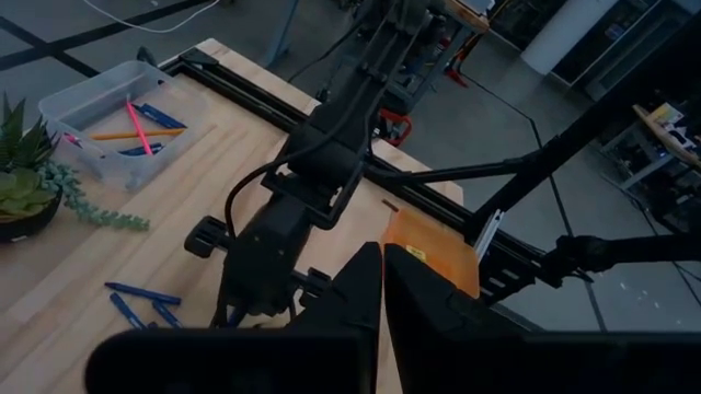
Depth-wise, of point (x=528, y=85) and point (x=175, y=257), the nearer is point (x=175, y=257).
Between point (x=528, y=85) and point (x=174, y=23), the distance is 521 centimetres.
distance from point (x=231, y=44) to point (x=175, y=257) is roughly 253 centimetres
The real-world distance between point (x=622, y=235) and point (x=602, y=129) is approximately 390 centimetres.
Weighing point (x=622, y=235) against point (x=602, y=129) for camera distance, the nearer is point (x=602, y=129).
